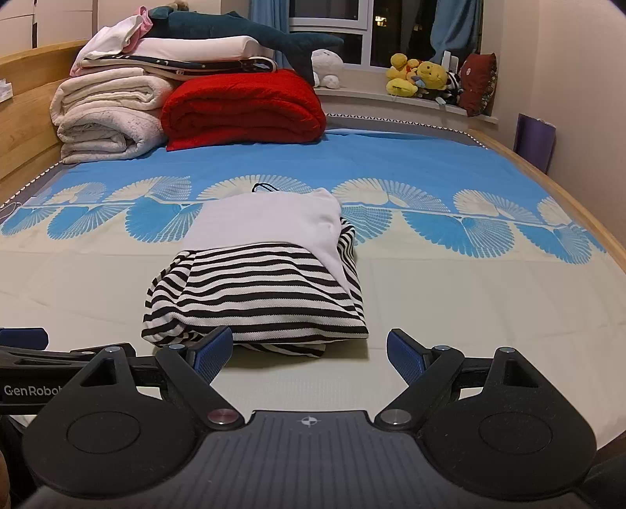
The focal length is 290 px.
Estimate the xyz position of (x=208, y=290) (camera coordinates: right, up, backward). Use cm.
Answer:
(-10.7, -2.9, -29.2)

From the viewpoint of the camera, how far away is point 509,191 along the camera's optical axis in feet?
2.380

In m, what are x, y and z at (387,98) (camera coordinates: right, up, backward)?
(0.389, 0.827, -1.269)

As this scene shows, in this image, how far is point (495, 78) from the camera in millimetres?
1067

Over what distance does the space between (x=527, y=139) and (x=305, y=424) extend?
1579 mm

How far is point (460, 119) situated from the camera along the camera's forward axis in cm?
128.8

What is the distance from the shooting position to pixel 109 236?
49.6cm

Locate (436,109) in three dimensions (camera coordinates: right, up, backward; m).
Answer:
(0.661, 0.804, -1.277)

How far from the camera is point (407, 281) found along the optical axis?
417mm

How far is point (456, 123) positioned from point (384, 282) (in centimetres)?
136.2

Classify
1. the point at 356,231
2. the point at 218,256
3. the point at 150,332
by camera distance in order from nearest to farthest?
the point at 150,332 → the point at 218,256 → the point at 356,231

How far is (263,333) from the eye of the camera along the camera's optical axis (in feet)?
0.912

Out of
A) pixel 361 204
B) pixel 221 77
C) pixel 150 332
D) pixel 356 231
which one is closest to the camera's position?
pixel 150 332

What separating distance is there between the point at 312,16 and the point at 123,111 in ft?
5.573

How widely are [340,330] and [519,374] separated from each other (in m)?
0.229

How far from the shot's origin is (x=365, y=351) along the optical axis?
32.1 centimetres

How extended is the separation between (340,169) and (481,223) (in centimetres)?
39.4

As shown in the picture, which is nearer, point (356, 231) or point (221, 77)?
point (356, 231)

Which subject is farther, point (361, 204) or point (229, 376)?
point (361, 204)

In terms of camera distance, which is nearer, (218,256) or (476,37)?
(218,256)

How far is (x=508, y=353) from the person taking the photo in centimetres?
7.8

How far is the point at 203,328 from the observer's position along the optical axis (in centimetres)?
26.5

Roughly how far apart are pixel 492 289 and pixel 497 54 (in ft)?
4.865
